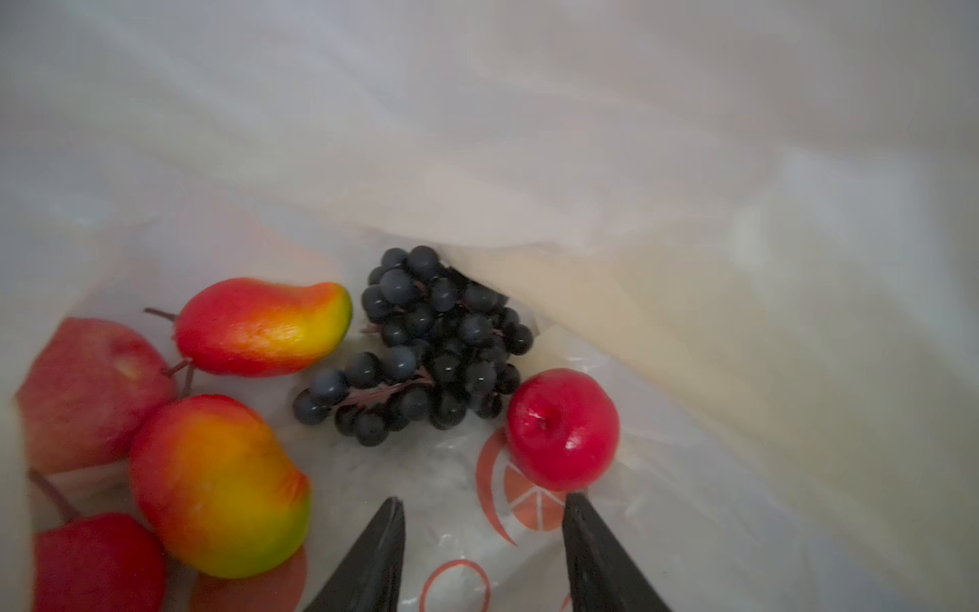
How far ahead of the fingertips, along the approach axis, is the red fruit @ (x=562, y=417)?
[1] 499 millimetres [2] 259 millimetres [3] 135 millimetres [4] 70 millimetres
[4] 70 millimetres
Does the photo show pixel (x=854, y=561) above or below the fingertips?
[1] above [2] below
[2] below
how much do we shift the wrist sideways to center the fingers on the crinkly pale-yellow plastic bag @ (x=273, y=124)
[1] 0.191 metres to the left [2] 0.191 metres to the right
[1] 0.191 metres to the left
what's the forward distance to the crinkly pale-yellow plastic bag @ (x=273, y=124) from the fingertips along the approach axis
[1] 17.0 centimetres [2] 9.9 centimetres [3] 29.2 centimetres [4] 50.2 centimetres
[3] 29.2 centimetres
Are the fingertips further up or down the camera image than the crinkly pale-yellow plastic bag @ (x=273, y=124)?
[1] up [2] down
[2] down
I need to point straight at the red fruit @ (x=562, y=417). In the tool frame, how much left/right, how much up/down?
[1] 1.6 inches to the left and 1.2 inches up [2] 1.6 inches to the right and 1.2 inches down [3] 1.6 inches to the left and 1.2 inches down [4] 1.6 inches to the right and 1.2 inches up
[2] 1.6 inches to the right and 1.2 inches down
